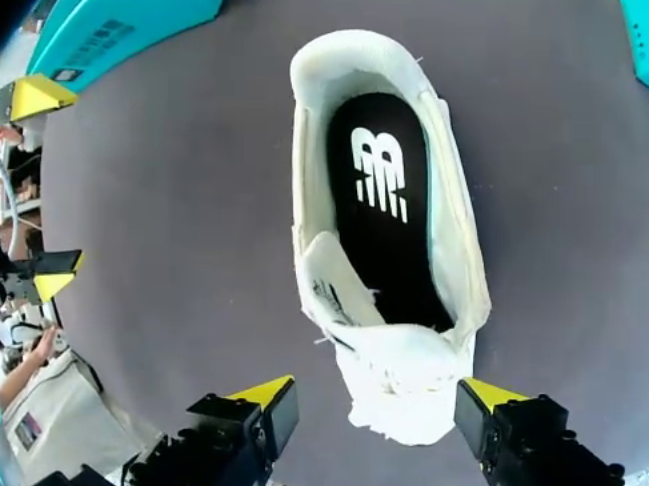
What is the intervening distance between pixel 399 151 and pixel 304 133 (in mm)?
60

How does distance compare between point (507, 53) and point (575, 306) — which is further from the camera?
point (575, 306)

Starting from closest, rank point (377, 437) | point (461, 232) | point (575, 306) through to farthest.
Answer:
point (461, 232) < point (575, 306) < point (377, 437)

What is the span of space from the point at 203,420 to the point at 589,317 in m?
0.297

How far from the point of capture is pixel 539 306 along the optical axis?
0.180m

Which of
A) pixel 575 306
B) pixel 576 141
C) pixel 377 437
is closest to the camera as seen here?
pixel 576 141

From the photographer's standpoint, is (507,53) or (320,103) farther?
(507,53)

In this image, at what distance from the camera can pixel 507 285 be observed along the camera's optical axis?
0.186 metres

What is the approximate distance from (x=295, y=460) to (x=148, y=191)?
392mm

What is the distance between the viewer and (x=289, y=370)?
0.864ft

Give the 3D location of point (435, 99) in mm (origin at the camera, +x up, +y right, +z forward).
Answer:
(59, 40, 95)

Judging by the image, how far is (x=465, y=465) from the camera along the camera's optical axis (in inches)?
9.33

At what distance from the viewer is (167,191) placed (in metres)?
0.258

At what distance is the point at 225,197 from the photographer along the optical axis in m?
0.238

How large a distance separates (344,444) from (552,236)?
12.47 inches

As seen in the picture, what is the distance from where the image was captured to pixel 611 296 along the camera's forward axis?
153 millimetres

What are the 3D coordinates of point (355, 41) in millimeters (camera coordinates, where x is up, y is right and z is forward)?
(68, 6, 77)

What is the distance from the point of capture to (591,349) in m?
0.167

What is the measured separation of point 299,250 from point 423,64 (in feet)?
0.540

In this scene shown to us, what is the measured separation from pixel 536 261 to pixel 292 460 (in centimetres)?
39.3

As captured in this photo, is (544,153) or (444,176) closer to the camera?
(444,176)

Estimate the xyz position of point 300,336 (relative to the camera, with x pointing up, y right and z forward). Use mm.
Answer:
(-85, -24, 249)

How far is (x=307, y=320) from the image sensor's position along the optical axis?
0.796 ft
